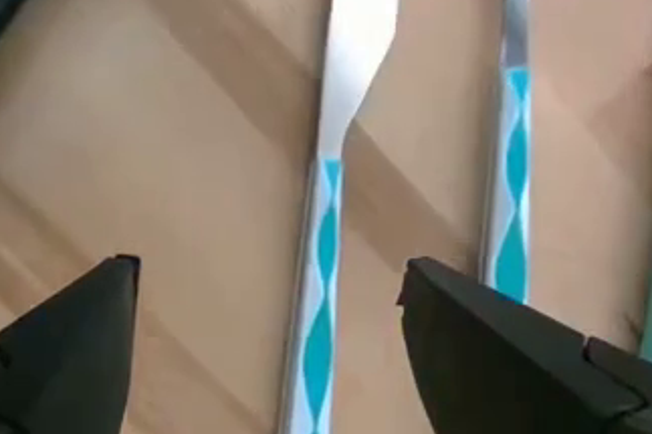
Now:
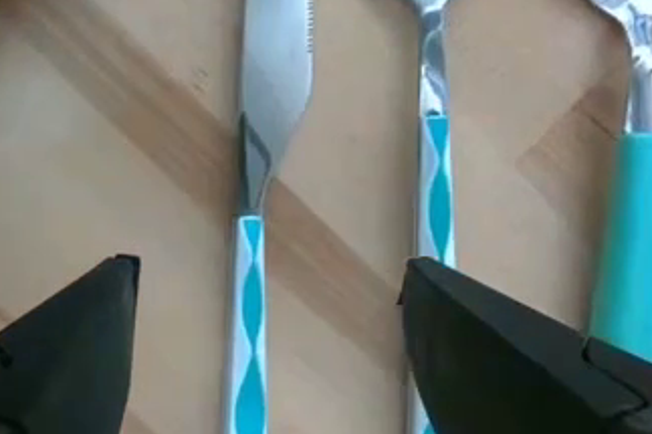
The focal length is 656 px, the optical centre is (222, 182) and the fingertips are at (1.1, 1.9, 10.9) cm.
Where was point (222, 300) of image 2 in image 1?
[293, 249]
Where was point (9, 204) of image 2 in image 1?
[89, 139]
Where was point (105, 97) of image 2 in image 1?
[193, 35]
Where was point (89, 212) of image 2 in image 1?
[169, 151]
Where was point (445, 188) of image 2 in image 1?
[523, 141]
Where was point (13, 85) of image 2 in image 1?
[102, 18]
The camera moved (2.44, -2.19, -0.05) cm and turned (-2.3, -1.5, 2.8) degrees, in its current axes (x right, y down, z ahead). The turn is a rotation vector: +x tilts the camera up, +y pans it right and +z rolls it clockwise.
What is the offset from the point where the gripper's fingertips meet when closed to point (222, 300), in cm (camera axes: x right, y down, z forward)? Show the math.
Same point in image 1: (293, 249)
Lens distortion: small
With the camera's turn undone = (293, 249) rotated by (2.3, 1.5, -2.8) degrees = (313, 219)
Disparity in x = 313 - 222 = 91 px
Pixels from centre = 313 - 222 = 91 px
Depth = (focal length × move right - pixels from centre × move ahead) / disparity = (656 × 2.44 - 91 × (-0.05)) / 91 = (1600.64 - (-4.55)) / 91 = 1605.19 / 91 = 17.6 cm
Right of the camera = (x - centre x) × depth / focal length = (222 - 222) × 17.6 / 656 = 0.0 cm
Down from the camera = (y - centre y) × depth / focal length = (300 - 182) × 17.6 / 656 = 3.2 cm
Offset = (right, down, depth) - fingertips = (0.0, 3.2, 17.6) - (1.1, 1.9, 10.9) = (-1.1, 1.3, 6.7) cm
Would the fingertips close on that exact spot? no
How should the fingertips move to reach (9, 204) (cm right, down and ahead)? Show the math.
Same point in image 1: (89, 139)
Lens distortion: small
With the camera's turn undone = (89, 139) rotated by (2.3, 1.5, -2.8) degrees = (104, 119)
Disparity in x = 104 - 9 = 95 px
Pixels from centre = 104 - 222 = -118 px
Depth = (focal length × move right - pixels from centre × move ahead) / disparity = (656 × 2.44 - (-118) × (-0.05)) / 95 = (1600.64 - 5.9) / 95 = 1594.74 / 95 = 16.8 cm
Right of the camera = (x - centre x) × depth / focal length = (9 - 222) × 16.8 / 656 = -5.5 cm
Down from the camera = (y - centre y) × depth / focal length = (204 - 182) × 16.8 / 656 = 0.6 cm
Offset = (right, down, depth) - fingertips = (-5.5, 0.6, 16.8) - (1.1, 1.9, 10.9) = (-6.6, -1.3, 5.9) cm
Would the fingertips close on that exact spot? no
